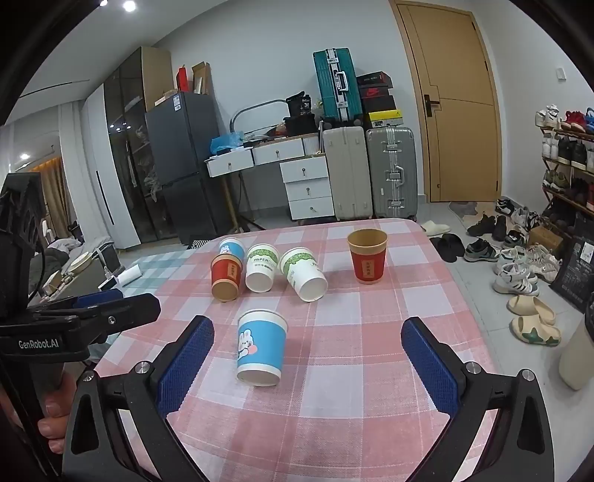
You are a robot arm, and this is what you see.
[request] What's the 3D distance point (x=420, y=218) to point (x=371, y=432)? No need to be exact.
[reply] 2.0 m
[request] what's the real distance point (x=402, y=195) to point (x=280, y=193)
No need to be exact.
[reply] 1.3 m
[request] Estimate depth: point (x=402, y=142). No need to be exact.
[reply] 1.4 m
